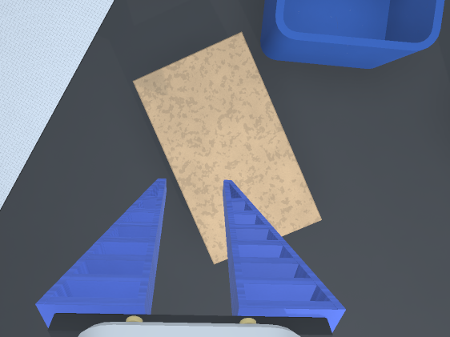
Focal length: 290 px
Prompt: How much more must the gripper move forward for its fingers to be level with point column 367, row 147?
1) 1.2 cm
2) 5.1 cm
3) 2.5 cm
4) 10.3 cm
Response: 4)

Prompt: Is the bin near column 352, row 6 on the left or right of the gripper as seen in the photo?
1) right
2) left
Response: 1)

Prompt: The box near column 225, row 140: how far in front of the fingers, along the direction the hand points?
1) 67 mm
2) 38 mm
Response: 1)

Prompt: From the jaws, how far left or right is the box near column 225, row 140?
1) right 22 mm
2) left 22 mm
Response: 1)

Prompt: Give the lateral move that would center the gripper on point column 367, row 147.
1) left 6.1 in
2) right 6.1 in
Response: 2)

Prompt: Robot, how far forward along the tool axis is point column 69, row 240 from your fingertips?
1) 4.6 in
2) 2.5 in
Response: 2)

